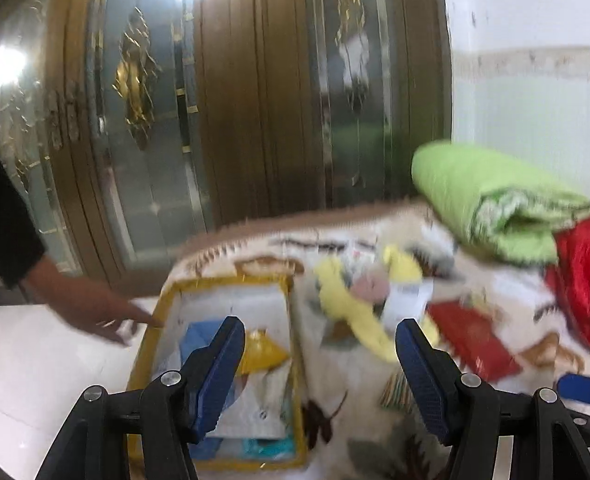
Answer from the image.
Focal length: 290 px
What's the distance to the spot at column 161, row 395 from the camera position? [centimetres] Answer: around 6.8 cm
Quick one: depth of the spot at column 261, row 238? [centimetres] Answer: around 62.9 cm
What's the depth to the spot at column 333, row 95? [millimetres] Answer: around 931 mm
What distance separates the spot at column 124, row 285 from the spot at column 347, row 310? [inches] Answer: around 47.6 in
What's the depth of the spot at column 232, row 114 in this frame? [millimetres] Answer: around 926 mm
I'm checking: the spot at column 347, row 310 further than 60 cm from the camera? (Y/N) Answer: N
